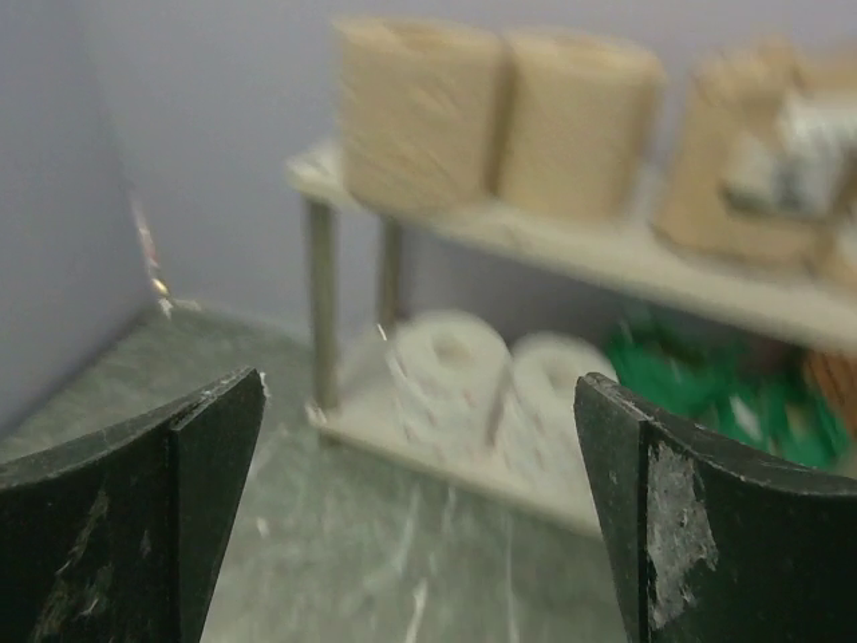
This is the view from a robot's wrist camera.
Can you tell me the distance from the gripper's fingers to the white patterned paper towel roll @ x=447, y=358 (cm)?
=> 37.0
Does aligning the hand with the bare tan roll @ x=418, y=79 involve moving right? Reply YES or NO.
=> NO
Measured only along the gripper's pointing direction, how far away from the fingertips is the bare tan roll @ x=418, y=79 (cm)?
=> 24.1
